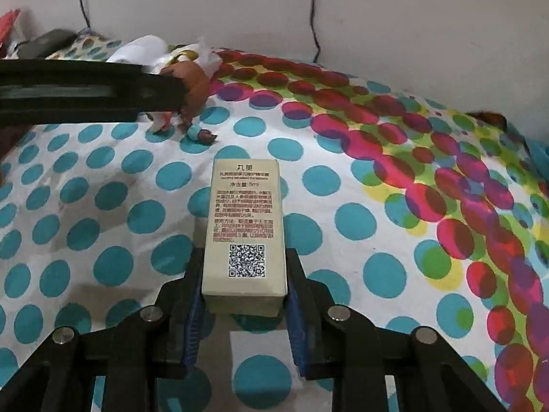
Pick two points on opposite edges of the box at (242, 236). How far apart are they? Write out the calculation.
Real span ~ 2.9 cm
Edge pixels: (205, 236), (284, 238)
Span in the image = sqrt((284 - 205)**2 + (238 - 236)**2) = 79 px
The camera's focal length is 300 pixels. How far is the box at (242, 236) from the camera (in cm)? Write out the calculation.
Distance = focal length * real span / span in the image = 300 * 2.9 / 79 = 11.0 cm
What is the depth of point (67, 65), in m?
0.074
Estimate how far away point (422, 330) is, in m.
0.066
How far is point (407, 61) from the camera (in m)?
0.232
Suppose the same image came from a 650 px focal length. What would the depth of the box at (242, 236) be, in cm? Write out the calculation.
Distance = focal length * real span / span in the image = 650 * 2.9 / 79 = 23.9 cm
